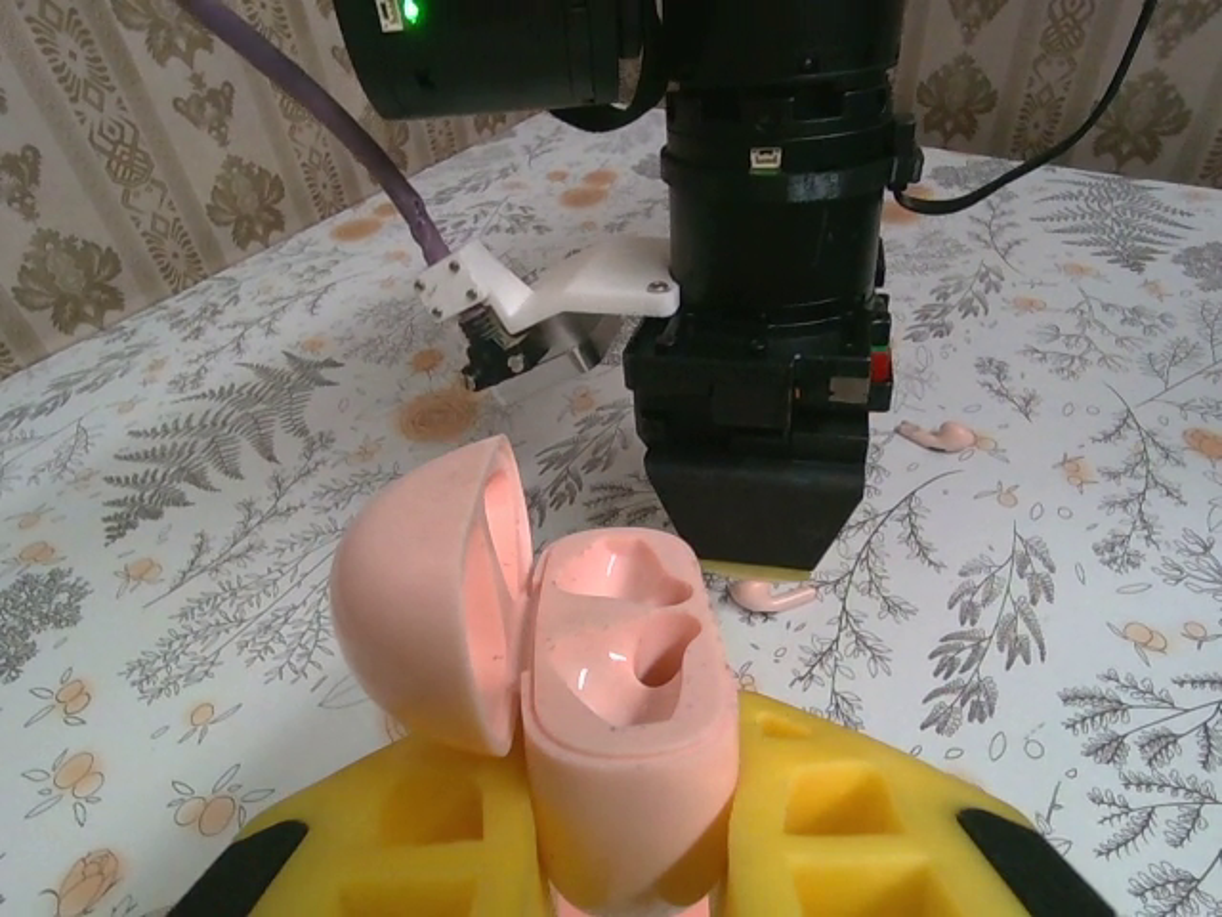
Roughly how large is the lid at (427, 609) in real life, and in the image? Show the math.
Physical size ≈ 2.8 cm
Edge pixels: (417, 733), (441, 457)
Size in pixels = sqrt((441 - 417)^2 + (733 - 457)^2) = 277 px
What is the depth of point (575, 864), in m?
0.066
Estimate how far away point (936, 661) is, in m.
0.268
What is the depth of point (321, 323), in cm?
48.1
